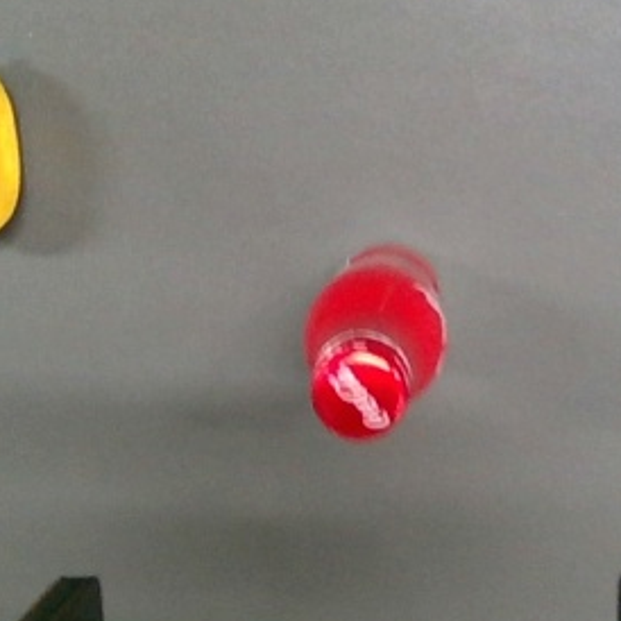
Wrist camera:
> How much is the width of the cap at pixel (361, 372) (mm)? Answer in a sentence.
The width of the cap at pixel (361, 372) is 26 mm.
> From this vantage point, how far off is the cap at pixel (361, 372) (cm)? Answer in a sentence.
Seen from the camera, the cap at pixel (361, 372) lies at a depth of 23.1 cm.
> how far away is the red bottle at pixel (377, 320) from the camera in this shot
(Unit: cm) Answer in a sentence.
Seen from the camera, the red bottle at pixel (377, 320) lies at a depth of 26.3 cm.
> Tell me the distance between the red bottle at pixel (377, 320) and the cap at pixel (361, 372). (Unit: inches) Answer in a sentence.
In the real scene, the red bottle at pixel (377, 320) and the cap at pixel (361, 372) are separated by 1.4 in, point to point.
